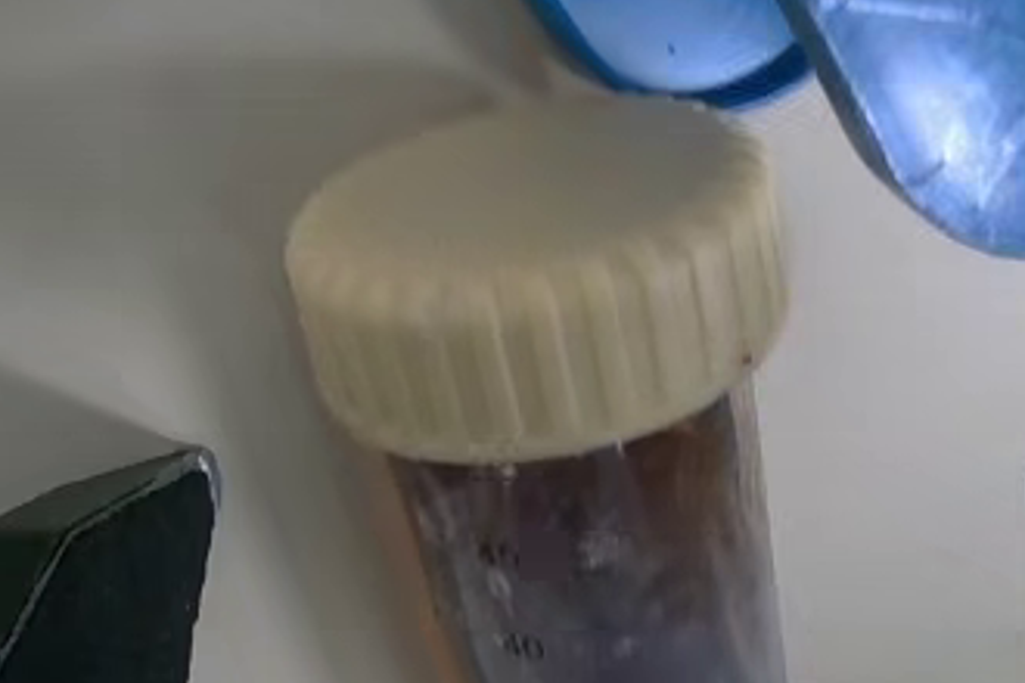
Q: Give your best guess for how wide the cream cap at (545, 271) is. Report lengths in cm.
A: 3.5 centimetres
